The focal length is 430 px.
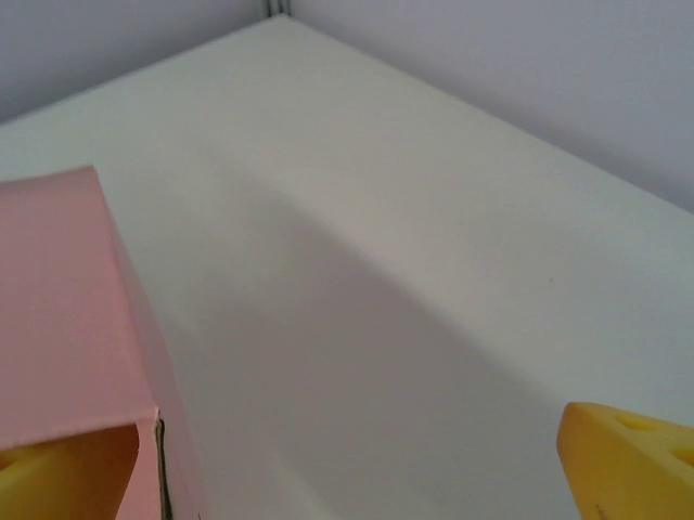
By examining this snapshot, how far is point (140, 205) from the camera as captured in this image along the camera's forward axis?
421 millimetres

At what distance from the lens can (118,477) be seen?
87mm

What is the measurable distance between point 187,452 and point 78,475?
0.761 feet

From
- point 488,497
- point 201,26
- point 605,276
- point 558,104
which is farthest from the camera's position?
point 201,26

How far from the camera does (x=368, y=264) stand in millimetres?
371

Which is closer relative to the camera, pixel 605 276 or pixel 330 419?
pixel 330 419

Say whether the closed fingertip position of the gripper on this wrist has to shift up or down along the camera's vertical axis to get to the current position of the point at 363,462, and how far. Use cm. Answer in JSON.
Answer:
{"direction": "down", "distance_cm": 9.7}

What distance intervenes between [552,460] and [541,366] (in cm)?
6.6

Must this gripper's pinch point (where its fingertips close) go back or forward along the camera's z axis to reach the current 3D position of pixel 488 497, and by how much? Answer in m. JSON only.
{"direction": "forward", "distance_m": 0.167}

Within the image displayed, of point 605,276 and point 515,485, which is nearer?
point 515,485

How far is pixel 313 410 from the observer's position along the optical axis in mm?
296

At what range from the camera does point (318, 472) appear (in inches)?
10.68

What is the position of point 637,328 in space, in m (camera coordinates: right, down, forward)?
(0.225, 0.054, 0.328)

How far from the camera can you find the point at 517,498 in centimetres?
26.0

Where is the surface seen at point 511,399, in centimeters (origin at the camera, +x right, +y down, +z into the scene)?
(11.4, 9.9, 29.8)

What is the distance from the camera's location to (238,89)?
545 millimetres

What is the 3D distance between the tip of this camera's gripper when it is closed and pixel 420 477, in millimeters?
208

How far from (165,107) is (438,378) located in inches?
17.99

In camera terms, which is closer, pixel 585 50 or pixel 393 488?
pixel 393 488

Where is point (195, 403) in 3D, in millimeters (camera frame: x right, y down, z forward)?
(-109, 102, 299)

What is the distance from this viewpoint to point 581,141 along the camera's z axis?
1.593ft

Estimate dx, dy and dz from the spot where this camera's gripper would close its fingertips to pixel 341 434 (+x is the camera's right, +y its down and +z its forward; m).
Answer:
(-0.006, 0.083, 0.192)

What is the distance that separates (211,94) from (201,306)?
31.8cm

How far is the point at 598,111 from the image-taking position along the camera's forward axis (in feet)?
1.490

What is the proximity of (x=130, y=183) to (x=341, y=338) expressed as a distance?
0.938 ft

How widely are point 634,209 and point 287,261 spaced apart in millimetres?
334

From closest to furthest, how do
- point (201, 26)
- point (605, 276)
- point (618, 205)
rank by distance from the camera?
point (605, 276) < point (618, 205) < point (201, 26)
